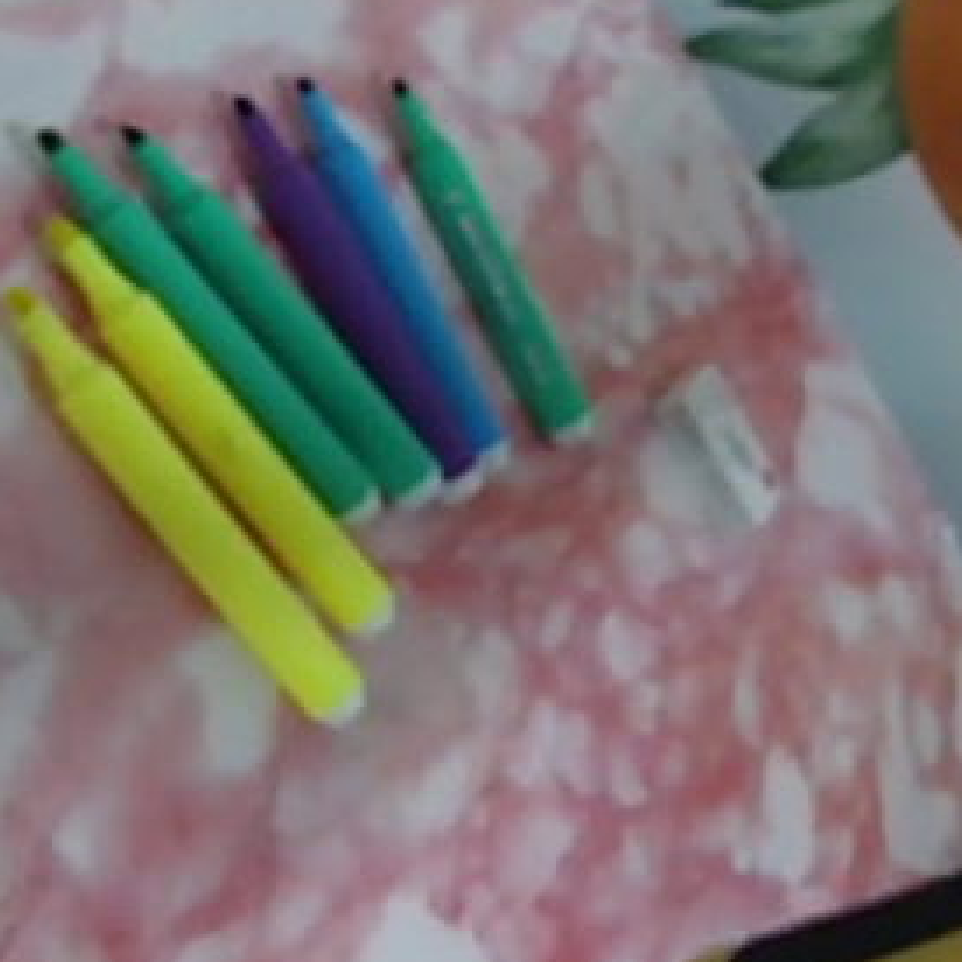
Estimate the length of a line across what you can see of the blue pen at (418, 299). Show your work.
Actual size ~ 11.9 cm
Opposite edges: (299, 81), (502, 453)
Size in pixels = sqrt((502 - 299)**2 + (453 - 81)**2) = 424 px
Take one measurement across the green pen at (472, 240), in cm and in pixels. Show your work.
Actual size ~ 12.1 cm
Opposite edges: (392, 88), (576, 438)
Size in pixels = sqrt((576 - 392)**2 + (438 - 88)**2) = 395 px
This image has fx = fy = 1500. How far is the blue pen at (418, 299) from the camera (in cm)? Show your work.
Distance = focal length * actual size / size in pixels = 1500 * 11.9 / 424 = 42.1 cm
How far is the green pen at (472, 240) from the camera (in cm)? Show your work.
Distance = focal length * actual size / size in pixels = 1500 * 12.1 / 395 = 45.9 cm
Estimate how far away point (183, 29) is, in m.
0.393
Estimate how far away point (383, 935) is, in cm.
33.3
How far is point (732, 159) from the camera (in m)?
0.645
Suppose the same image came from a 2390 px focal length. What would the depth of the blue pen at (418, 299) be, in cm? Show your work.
Distance = focal length * actual size / size in pixels = 2390 * 11.9 / 424 = 67.1 cm
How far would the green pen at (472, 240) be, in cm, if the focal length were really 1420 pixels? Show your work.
Distance = focal length * actual size / size in pixels = 1420 * 12.1 / 395 = 43.5 cm
